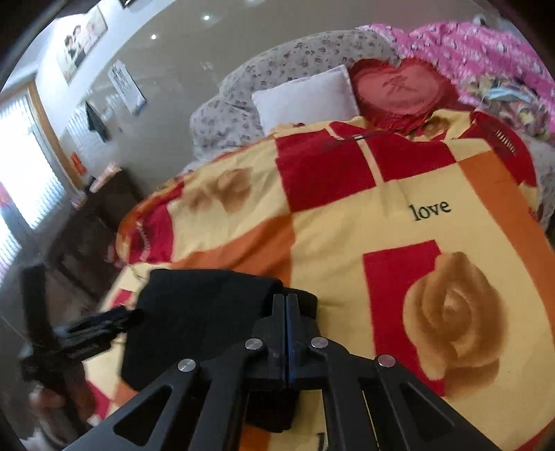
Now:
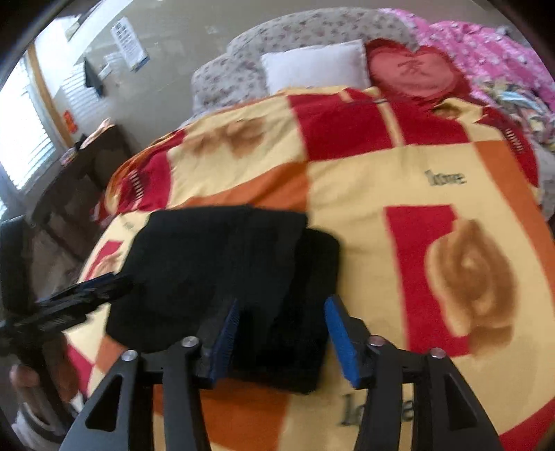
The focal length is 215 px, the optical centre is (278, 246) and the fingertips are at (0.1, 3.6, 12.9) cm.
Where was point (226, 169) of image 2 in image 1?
[219, 224]
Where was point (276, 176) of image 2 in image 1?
[263, 231]
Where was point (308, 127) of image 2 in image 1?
[290, 178]
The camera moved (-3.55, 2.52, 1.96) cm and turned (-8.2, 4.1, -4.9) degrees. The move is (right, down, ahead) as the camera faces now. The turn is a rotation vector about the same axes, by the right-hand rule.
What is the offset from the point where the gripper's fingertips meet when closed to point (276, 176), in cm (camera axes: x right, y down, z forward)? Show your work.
Match in image 1: (263, 231)
Lens distortion: small
Corrected for the turn = (263, 231) rotated by (8.2, -4.1, 4.9) degrees = (250, 197)
Parallax in x = 250 − 276 = -26 px
Pixels from centre = 250 − 278 = -28 px
Depth = (focal length × move right − pixels from centre × move ahead) / parallax = (215 × (-3.55) − (-28) × 1.96) / (-26) = (-763.25 − (-54.88)) / (-26) = -708.37 / (-26) = 27.2 cm
Right of the camera ≈ -0.3 cm
Down from the camera ≈ -9.2 cm
Offset = (right, down, depth) − fingertips = (-0.3, -9.2, 27.2) − (0.1, 3.6, 12.9) = (-0.4, -12.8, 14.3) cm
Between the fingers? no
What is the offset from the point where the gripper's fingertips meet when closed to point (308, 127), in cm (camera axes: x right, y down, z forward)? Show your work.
Match in image 1: (290, 178)
Lens distortion: too large to triangulate
Estimated depth ≈ 26.7 cm
Right of the camera ≈ 4.2 cm
Down from the camera ≈ -16.7 cm
Offset = (right, down, depth) − fingertips = (4.2, -16.7, 26.7) − (0.1, 3.6, 12.9) = (4.1, -20.3, 13.8) cm
Between the fingers? no
